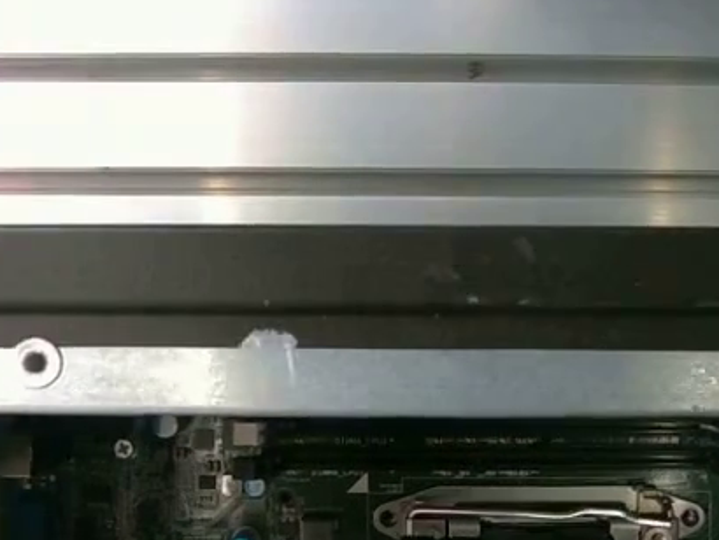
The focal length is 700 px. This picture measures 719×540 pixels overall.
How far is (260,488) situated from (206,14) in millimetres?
160

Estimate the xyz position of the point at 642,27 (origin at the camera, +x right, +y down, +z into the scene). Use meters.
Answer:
(0.099, -0.084, 0.240)

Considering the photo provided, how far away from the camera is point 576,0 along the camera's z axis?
0.242 metres

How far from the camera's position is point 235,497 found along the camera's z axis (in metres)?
0.215

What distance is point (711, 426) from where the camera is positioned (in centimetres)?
20.3

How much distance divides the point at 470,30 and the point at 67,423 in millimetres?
185

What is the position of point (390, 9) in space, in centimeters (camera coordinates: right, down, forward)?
(1.1, -9.0, 24.4)

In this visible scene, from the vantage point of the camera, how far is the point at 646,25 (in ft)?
0.788

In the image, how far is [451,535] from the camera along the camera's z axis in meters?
0.205

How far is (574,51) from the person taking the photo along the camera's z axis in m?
0.241

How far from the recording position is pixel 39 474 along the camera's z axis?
0.705 ft

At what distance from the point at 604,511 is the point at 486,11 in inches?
6.70

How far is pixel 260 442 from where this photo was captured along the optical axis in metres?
0.199

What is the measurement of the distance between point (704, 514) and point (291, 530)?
0.421 ft

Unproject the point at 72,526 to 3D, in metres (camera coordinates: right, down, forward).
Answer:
(-0.089, 0.080, 0.216)

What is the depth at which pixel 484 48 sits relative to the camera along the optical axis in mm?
242

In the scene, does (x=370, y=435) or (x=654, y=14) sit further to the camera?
(x=654, y=14)

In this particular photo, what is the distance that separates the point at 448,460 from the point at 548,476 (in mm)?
31

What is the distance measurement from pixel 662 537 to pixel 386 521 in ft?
0.275

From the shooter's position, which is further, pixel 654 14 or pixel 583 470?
pixel 654 14

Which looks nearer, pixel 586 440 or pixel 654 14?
pixel 586 440
